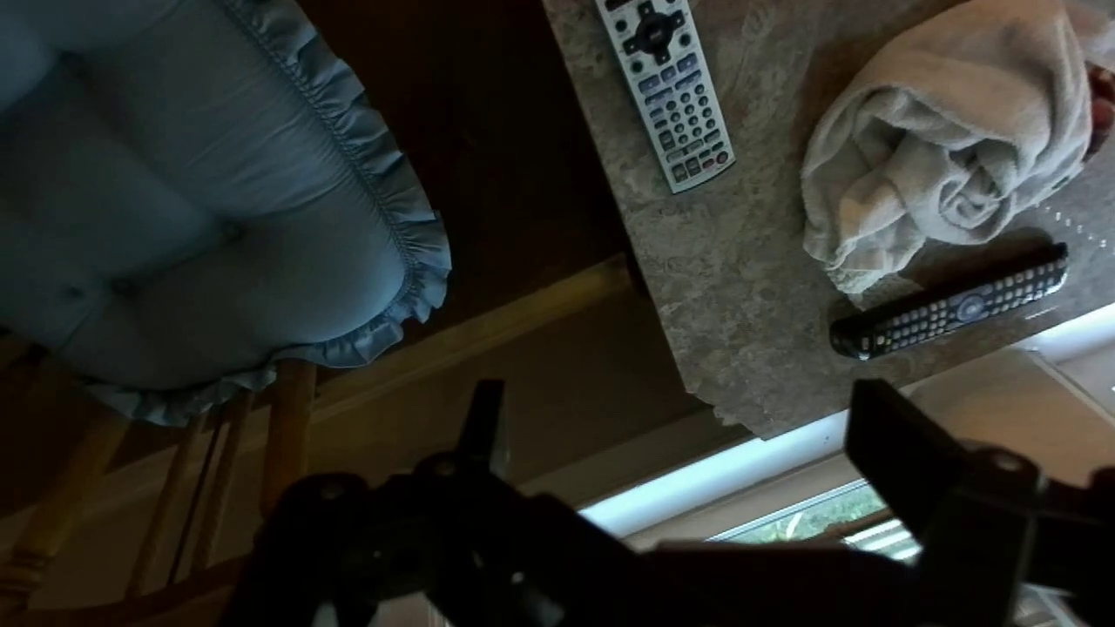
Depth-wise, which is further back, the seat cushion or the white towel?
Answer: The seat cushion
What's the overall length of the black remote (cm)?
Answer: Approximately 21.4 centimeters
